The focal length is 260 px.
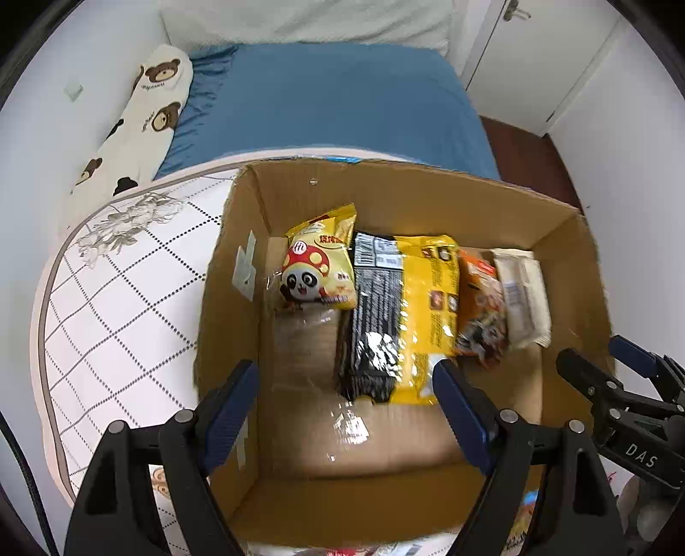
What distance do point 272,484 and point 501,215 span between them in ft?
1.053

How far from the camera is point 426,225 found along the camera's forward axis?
23.4 centimetres

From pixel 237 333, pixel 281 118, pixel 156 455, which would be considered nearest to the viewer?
pixel 156 455

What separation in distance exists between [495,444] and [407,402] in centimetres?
15.4

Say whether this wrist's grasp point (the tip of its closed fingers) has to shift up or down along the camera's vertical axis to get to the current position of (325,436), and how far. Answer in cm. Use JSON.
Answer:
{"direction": "down", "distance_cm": 9.3}

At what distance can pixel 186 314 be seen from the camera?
0.708ft

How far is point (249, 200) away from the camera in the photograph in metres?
0.182

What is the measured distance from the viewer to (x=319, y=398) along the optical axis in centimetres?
21.5

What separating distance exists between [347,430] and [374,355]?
0.076 metres

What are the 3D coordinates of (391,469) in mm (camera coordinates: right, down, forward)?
(44, 166, 199)

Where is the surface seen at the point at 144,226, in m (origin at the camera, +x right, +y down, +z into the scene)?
(-0.228, -0.072, 0.234)

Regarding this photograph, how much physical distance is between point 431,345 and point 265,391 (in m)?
0.148

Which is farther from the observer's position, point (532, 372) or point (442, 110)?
point (442, 110)

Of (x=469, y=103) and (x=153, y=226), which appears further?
(x=469, y=103)

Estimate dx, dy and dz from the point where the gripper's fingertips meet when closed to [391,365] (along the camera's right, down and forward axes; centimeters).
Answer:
(3.7, 2.5, 6.7)

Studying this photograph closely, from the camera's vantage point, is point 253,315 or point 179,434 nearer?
point 179,434

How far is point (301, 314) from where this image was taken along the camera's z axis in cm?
23.6

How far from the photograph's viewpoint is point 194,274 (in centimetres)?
22.7

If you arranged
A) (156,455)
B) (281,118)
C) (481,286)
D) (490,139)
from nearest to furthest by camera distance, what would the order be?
(156,455)
(481,286)
(281,118)
(490,139)

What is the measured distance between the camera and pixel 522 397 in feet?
0.738

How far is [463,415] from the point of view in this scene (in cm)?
7.7

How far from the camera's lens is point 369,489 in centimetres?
17.1

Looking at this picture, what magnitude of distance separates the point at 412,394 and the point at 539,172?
1.873m

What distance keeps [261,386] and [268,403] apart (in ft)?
0.053

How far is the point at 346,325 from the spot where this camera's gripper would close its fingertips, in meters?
0.085

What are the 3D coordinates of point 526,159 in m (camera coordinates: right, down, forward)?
(1.228, -0.869, 1.297)

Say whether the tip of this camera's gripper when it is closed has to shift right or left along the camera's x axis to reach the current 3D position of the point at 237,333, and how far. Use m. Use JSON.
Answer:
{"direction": "left", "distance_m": 0.076}
